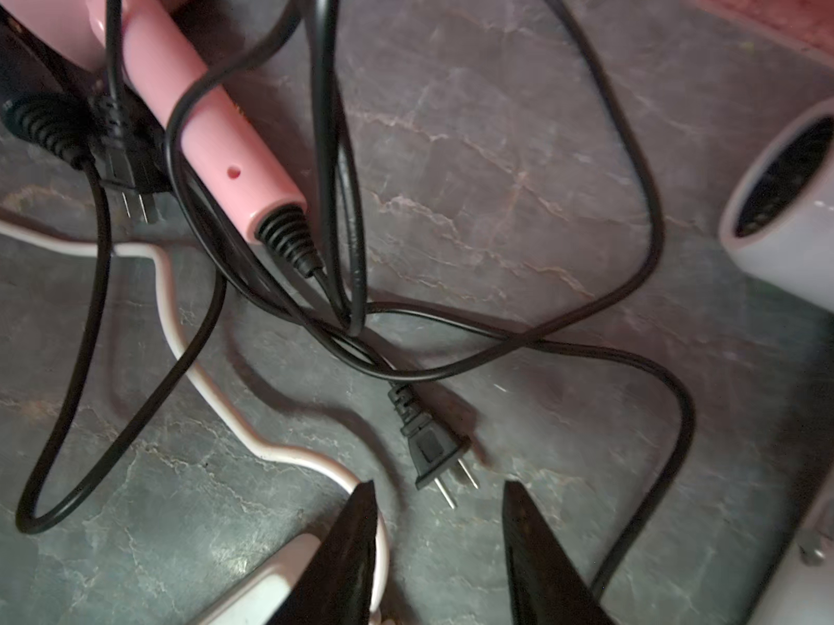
**Question:** After mirroring the image top-to-bottom, which would appear higher, the plug at pixel (x=437, y=446) or the pink blow dryer at pixel (x=232, y=159)?
A. the pink blow dryer B. the plug
**Answer:** B

**Question:** Splitting the image with a vertical line between the pink blow dryer at pixel (x=232, y=159) and the plug at pixel (x=437, y=446), is the plug at pixel (x=437, y=446) in the right or left part?
A. right B. left
**Answer:** A

**Question:** If you flipped this picture across its vertical axis, on which side of the pink blow dryer at pixel (x=232, y=159) would the plug at pixel (x=437, y=446) be: left or right?
A. left B. right
**Answer:** A

**Question:** With image rows numbered from the top starting at zero, is the row number of the plug at pixel (x=437, y=446) larger than that of the pink blow dryer at pixel (x=232, y=159)?
A. no B. yes
**Answer:** B

